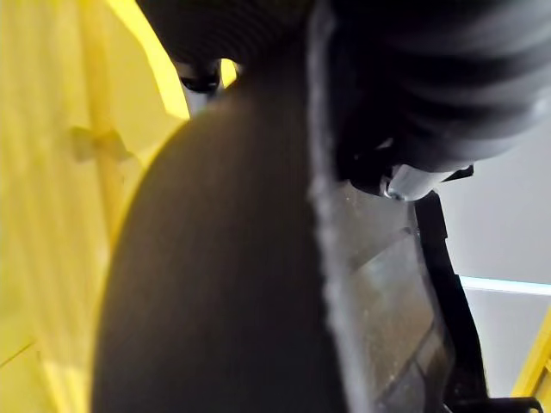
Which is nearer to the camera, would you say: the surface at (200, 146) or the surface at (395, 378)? the surface at (200, 146)
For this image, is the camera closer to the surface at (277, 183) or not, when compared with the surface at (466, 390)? yes
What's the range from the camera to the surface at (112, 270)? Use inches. about 3.1 in
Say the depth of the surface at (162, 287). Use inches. about 2.5 in
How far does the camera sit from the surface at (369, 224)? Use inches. about 4.2 in
